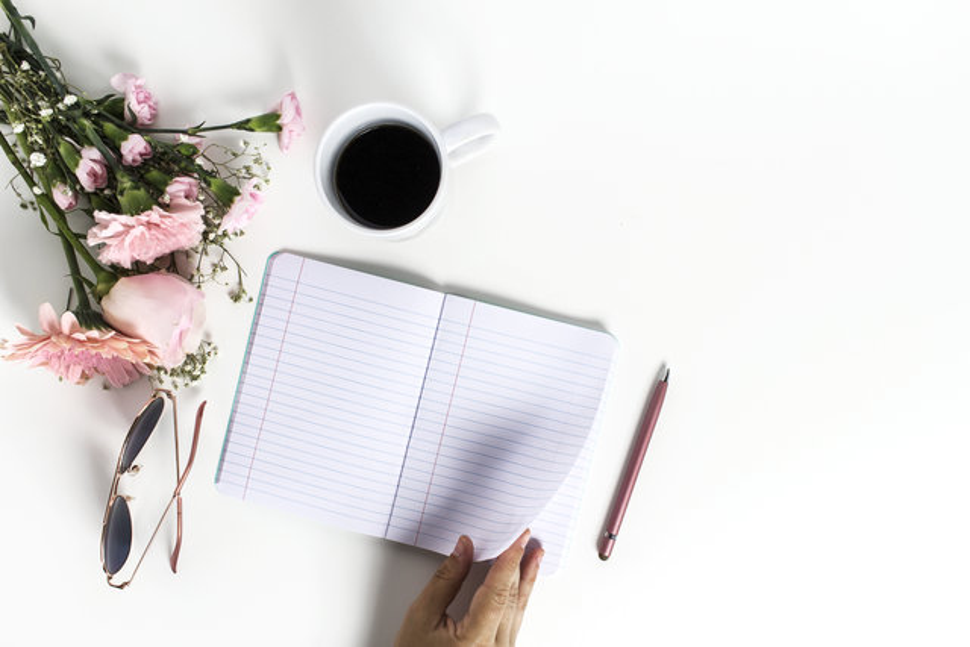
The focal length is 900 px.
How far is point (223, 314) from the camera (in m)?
0.64
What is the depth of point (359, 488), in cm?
64.5
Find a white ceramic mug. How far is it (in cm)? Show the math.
Location: (396, 114)
Edge pixels: (314, 173), (497, 131)
Apparent size = √((497 − 314)² + (173 − 131)²) = 188 px
Actual size ≈ 11.9 cm
Depth = focal length × actual size ÷ apparent size = 900 × 11.9 ÷ 188 = 57.0 cm
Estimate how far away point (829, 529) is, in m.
0.65
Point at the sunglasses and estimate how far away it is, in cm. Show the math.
Location: (129, 467)
Edge pixels: (115, 587), (170, 391)
Apparent size = √((170 − 115)² + (587 − 391)²) = 204 px
Actual size ≈ 14.1 cm
Depth = focal length × actual size ÷ apparent size = 900 × 14.1 ÷ 204 = 62.2 cm
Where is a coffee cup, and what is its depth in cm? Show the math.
Location: (393, 165)
Edge pixels: (317, 190), (497, 131)
Apparent size = √((497 − 317)² + (190 − 131)²) = 189 px
Actual size ≈ 12.3 cm
Depth = focal length × actual size ÷ apparent size = 900 × 12.3 ÷ 189 = 58.6 cm
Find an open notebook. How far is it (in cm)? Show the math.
Location: (413, 411)
Edge pixels: (240, 378), (591, 447)
Apparent size = √((591 − 240)² + (447 − 378)²) = 358 px
Actual size ≈ 25.5 cm
Depth = focal length × actual size ÷ apparent size = 900 × 25.5 ÷ 358 = 64.1 cm
